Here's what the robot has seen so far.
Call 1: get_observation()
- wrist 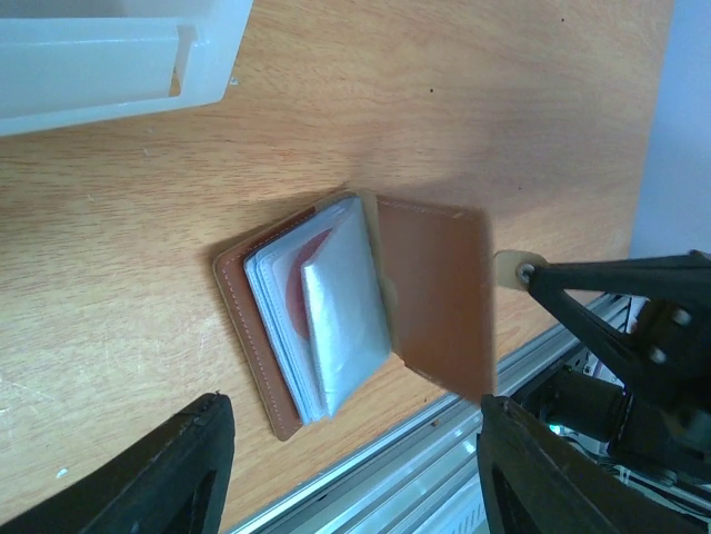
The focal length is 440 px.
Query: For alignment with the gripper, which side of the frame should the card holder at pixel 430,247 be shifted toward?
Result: left
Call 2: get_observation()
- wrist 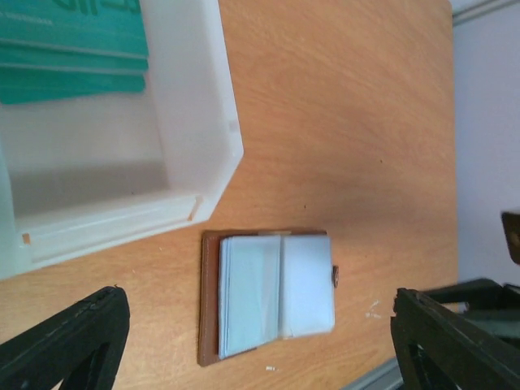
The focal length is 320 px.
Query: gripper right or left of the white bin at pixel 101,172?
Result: right
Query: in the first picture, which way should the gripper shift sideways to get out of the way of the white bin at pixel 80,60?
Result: right
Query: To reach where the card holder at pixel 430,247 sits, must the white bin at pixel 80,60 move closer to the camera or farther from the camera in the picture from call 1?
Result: farther
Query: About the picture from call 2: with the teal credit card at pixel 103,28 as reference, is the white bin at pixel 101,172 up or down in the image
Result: down
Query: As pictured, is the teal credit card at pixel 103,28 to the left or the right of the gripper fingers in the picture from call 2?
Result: left
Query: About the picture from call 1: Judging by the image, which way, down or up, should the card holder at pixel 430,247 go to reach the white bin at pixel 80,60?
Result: up
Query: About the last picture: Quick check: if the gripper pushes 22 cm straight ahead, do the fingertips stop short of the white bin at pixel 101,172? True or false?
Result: false
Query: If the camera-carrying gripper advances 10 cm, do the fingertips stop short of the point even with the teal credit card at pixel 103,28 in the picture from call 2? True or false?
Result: true
